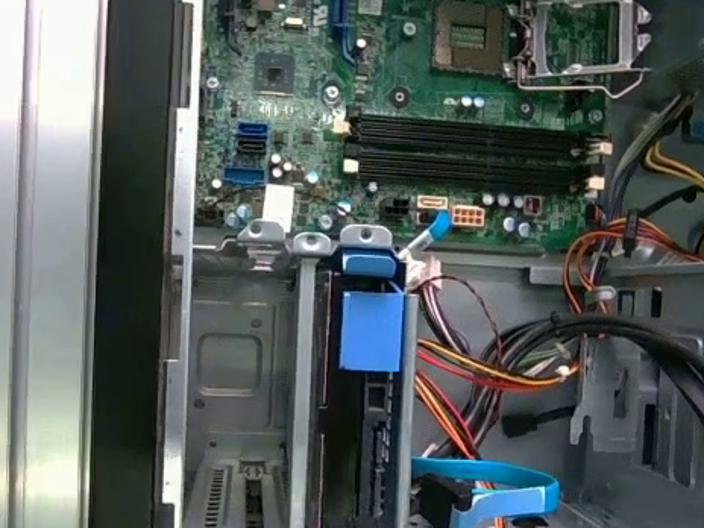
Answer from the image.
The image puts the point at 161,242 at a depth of 17.3 cm.
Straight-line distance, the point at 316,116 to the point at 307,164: 2.8 cm.
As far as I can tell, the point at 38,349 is 32.8 cm from the camera.
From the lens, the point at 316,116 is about 34.1 cm away.
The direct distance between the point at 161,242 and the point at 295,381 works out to 6.4 cm.
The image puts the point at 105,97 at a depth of 17.2 cm.
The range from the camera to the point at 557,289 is 37.2 cm.
